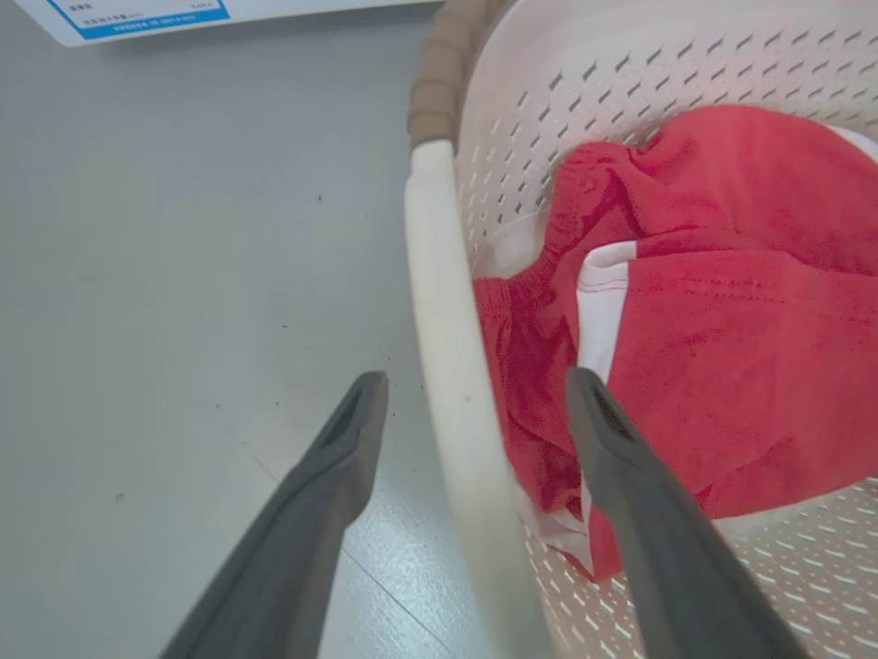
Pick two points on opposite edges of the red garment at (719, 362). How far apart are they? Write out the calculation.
True span ≈ 16.3 cm
Opposite edges: (681, 117), (743, 514)
Span in pixels = √((743 - 681)² + (514 - 117)²) = 402 px
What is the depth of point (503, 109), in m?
0.136
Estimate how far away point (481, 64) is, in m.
0.106
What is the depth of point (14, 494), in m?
0.198
